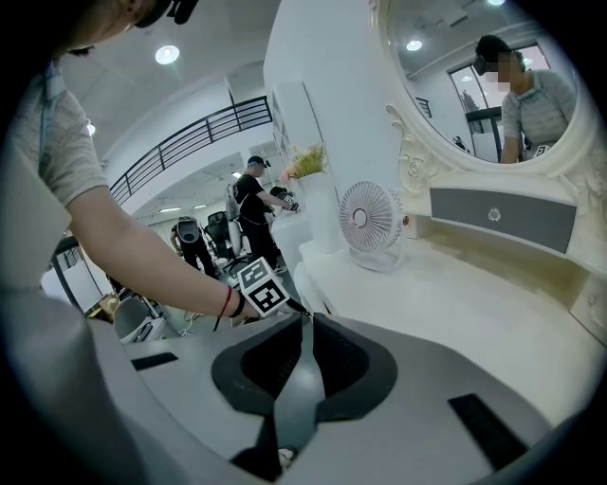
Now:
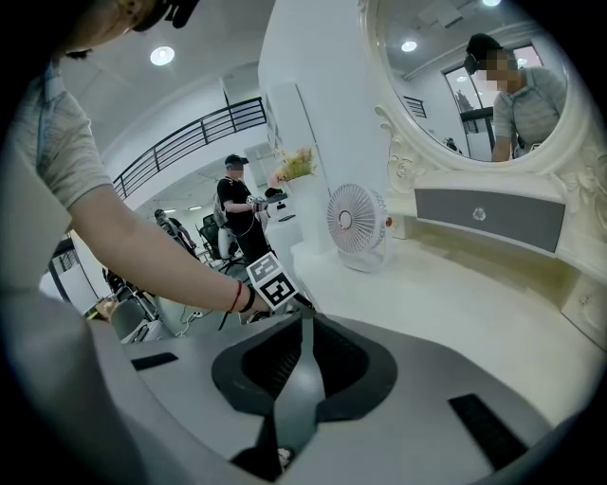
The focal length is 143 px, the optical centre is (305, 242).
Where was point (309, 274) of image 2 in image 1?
[319, 273]
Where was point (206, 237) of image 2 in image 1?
[211, 235]
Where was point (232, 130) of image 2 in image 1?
[238, 128]
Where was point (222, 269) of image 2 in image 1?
[226, 267]
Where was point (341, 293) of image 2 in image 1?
[356, 292]
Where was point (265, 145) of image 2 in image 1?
[270, 144]
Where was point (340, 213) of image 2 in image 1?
[354, 211]
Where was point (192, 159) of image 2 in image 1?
[197, 158]
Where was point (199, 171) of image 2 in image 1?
[204, 170]
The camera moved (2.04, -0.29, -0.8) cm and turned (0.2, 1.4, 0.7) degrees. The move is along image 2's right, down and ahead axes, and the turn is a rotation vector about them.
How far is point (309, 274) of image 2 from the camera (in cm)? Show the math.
Match in image 1: (319, 273)
Lens distortion: small
With the camera's turn undone = (319, 273) rotated by (-0.2, -1.4, -0.7) degrees = (316, 273)
Disparity in x = 316 - 309 = 7 px, too small to triangulate
Estimated depth ≈ 36.6 cm
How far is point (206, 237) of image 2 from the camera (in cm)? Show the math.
Match in image 1: (211, 235)
Lens distortion: too large to triangulate
Estimated depth ≈ 218.6 cm
